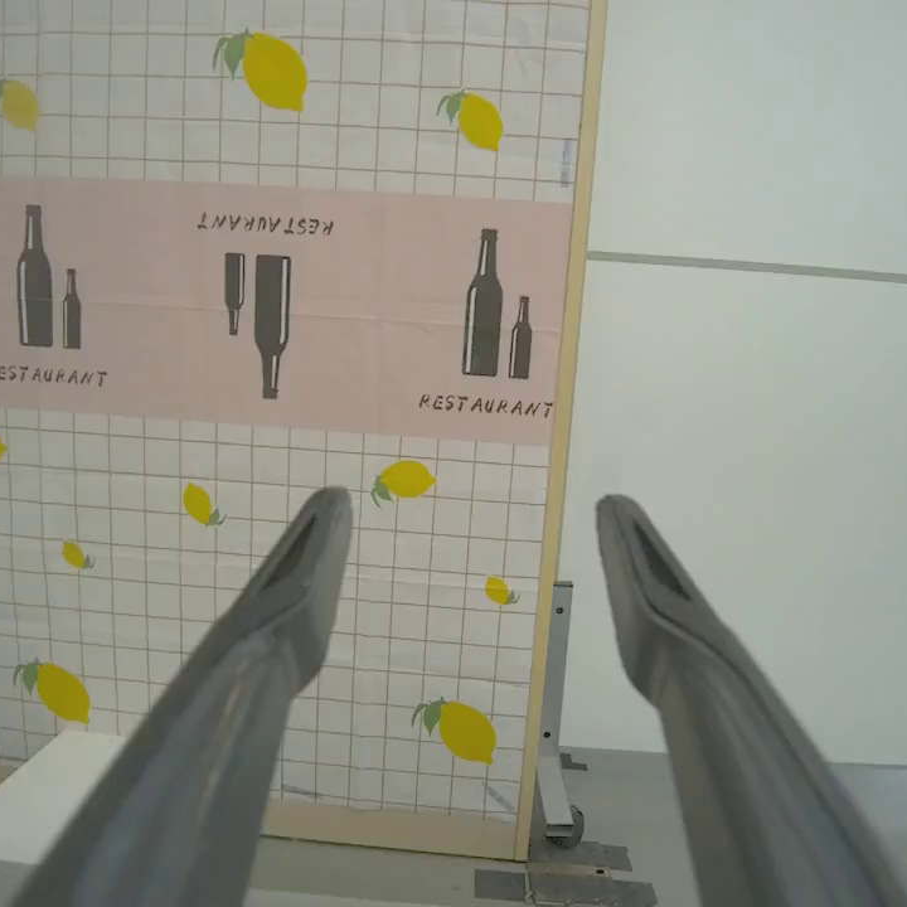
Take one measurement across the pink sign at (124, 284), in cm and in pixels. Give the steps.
Actual size ≈ 30.0 cm
Edges: (116, 412), (131, 182)
Size in pixels = √((131 - 116)² + (412 - 182)²) = 230 px
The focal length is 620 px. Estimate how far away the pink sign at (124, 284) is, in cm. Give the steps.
Depth = focal length × actual size / size in pixels = 620 × 30.0 / 230 = 80.9 cm
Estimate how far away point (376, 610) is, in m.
0.846
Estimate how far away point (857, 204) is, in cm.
92.3
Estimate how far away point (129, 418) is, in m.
0.832
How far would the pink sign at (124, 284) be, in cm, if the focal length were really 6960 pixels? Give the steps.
Depth = focal length × actual size / size in pixels = 6960 × 30.0 / 230 = 907.8 cm
